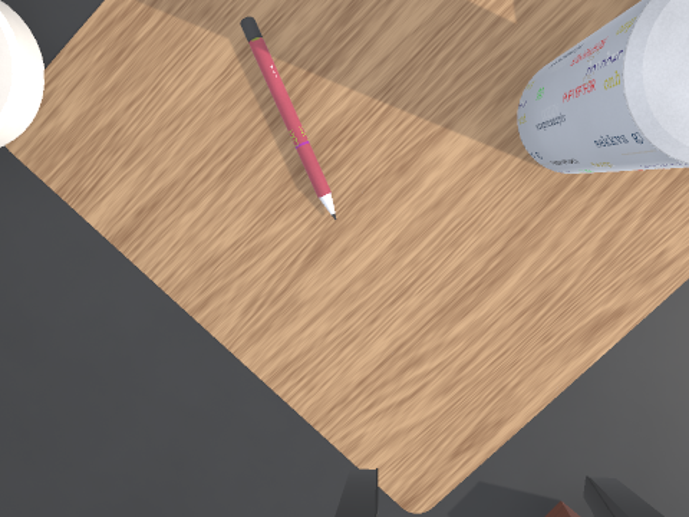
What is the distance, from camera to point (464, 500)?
0.308 metres

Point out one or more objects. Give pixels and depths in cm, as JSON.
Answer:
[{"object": "pen", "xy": [287, 112], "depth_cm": 26.6}, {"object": "can", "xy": [672, 86], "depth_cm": 14.7}]

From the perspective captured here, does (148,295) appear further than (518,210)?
Yes

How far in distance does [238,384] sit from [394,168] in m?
0.167

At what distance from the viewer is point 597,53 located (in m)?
0.172

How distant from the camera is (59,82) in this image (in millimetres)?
279

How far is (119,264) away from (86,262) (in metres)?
0.020

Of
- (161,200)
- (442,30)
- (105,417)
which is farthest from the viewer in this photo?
(105,417)

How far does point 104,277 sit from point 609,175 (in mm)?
313

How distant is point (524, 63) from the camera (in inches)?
10.34

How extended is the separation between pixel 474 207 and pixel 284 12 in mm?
156

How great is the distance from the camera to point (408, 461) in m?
0.305

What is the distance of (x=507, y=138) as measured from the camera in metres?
0.270

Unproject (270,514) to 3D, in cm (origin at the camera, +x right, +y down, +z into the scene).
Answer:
(-4.9, 17.2, 31.6)

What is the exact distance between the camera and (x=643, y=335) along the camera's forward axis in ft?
0.932

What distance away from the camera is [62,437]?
315 mm

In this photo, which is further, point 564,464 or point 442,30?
point 564,464

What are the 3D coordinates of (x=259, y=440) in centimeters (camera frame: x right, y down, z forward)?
(-5.5, 11.8, 30.8)
